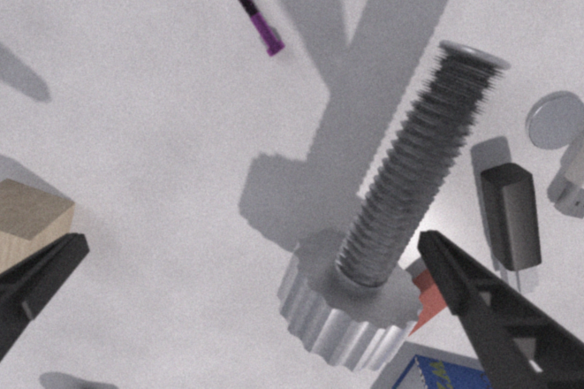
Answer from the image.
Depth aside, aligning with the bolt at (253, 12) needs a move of 0.0 inches left and 2.2 inches up.
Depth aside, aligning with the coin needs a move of 4.1 inches right and 0.8 inches up.
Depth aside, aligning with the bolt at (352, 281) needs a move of 1.2 inches right and 0.9 inches down.
